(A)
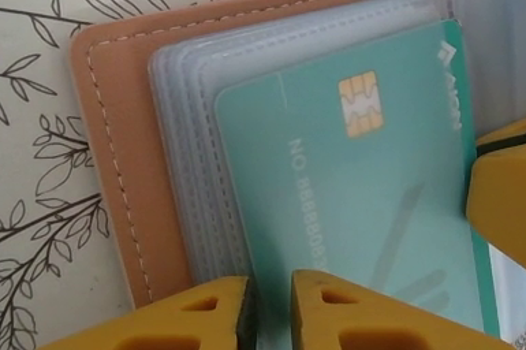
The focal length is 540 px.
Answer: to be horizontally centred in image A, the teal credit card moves left.
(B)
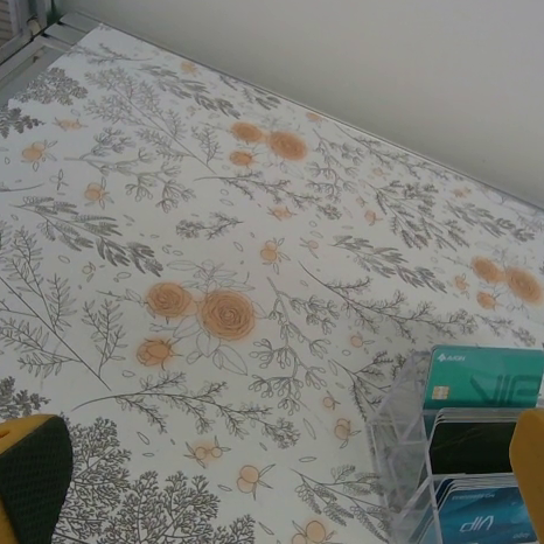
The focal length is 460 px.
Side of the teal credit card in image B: right.
